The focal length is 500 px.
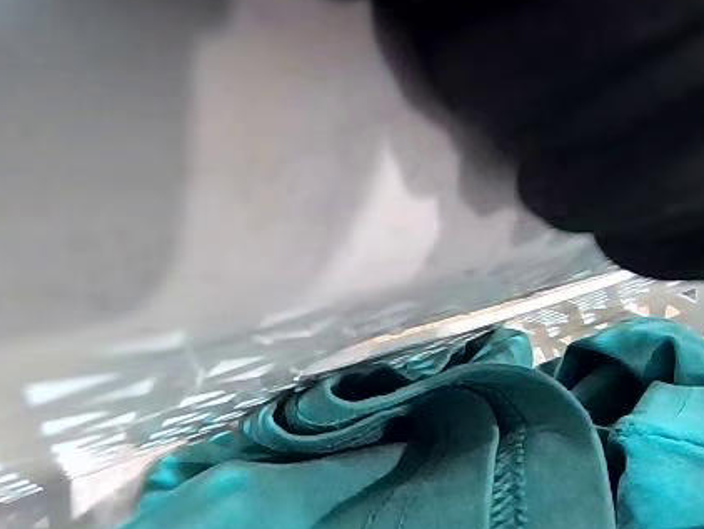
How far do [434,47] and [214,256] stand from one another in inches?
1.45

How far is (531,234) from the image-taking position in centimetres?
9.7

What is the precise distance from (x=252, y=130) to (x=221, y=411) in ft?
0.29

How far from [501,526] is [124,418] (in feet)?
0.24

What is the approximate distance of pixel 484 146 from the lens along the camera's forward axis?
67 millimetres

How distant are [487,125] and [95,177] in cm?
4.4

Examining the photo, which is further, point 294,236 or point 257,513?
point 257,513

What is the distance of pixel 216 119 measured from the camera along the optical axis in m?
0.06

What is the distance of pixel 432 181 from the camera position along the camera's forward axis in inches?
2.90

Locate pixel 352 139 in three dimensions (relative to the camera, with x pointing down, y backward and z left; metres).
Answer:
(-0.016, -0.069, 0.000)

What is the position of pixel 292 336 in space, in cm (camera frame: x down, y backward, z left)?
(1.2, -8.2, 0.9)

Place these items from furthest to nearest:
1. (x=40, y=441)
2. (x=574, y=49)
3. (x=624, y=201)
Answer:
(x=40, y=441) > (x=624, y=201) > (x=574, y=49)

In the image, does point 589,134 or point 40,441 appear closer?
point 589,134

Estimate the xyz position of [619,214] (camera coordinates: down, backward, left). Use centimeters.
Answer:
(-0.7, -6.8, -3.7)

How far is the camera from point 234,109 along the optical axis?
5.6 centimetres

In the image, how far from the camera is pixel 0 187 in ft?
0.16

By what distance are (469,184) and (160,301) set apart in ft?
0.15

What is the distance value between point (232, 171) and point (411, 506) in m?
0.08

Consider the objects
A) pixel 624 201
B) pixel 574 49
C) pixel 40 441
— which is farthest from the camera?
pixel 40 441

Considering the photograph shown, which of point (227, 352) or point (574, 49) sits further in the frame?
point (227, 352)

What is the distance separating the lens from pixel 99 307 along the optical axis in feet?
0.21

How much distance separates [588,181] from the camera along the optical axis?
6.6 cm

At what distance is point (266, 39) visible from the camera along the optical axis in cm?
5.0
